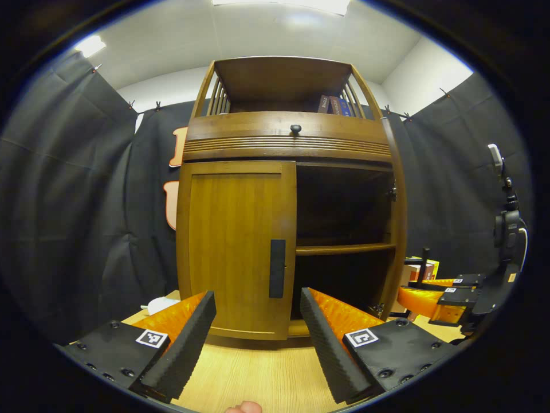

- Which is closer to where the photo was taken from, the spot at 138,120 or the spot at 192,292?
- The spot at 192,292.
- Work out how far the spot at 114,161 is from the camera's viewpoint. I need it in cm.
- About 75.8 cm.
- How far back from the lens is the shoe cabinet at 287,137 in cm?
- About 41.5 cm.
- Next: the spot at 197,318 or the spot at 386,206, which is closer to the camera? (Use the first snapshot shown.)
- The spot at 197,318.
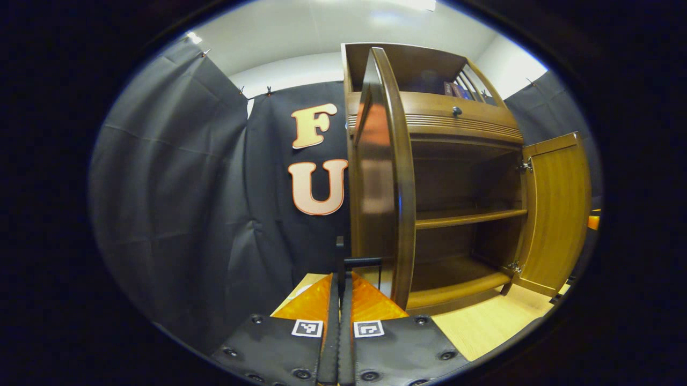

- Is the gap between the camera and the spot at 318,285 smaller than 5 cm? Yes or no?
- No.
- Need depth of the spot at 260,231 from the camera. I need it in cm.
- About 92.1 cm.
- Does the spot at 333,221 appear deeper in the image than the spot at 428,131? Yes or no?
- Yes.
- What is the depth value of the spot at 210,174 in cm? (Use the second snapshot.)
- About 67.3 cm.
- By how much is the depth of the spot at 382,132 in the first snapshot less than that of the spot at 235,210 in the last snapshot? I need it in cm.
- 40.2 cm.
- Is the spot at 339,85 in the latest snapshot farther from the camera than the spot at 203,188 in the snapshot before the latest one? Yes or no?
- Yes.
